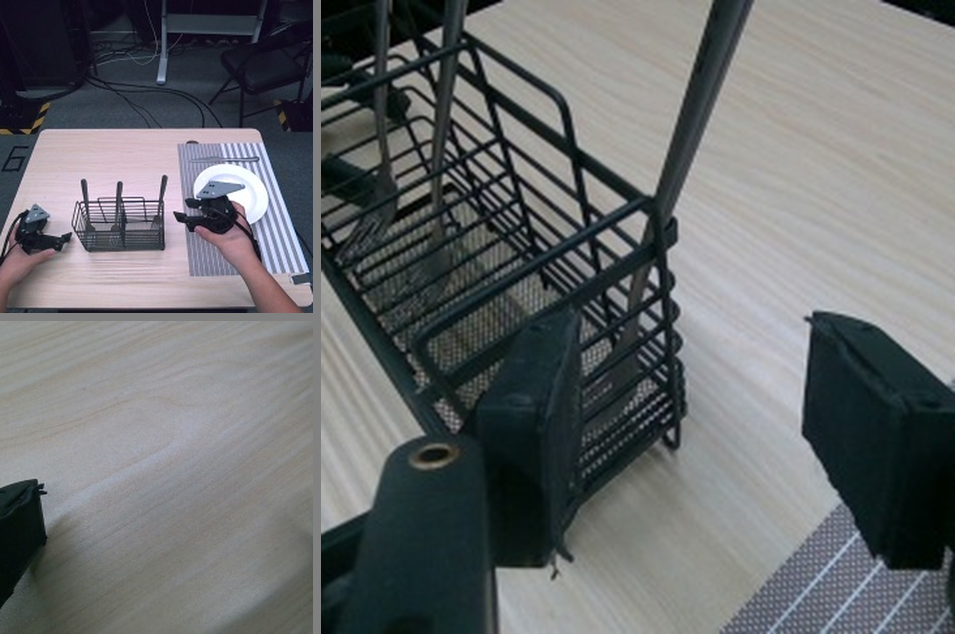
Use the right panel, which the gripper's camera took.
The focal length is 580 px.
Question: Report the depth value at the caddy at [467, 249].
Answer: approx. 34.0 centimeters

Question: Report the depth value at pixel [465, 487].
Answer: approx. 6.2 centimeters

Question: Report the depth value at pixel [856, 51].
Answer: approx. 43.5 centimeters

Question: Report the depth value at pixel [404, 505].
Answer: approx. 6.0 centimeters

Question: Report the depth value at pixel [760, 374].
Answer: approx. 27.2 centimeters

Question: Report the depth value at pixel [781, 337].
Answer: approx. 28.3 centimeters

